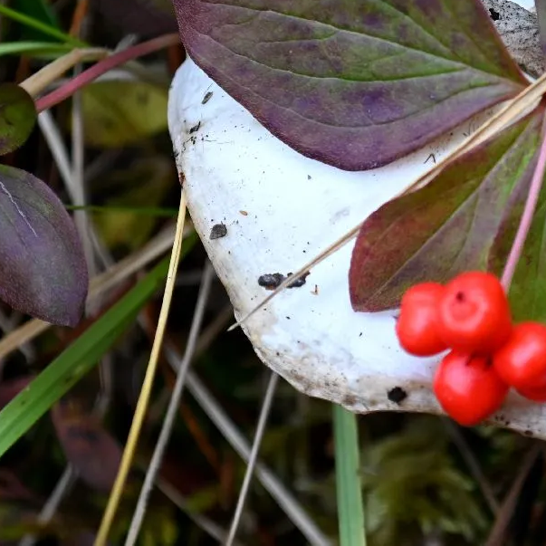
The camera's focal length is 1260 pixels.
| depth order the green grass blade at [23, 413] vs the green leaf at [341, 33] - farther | green grass blade |
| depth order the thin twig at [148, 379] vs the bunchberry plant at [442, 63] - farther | thin twig |
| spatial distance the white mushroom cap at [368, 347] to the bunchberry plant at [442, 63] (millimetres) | 36 |
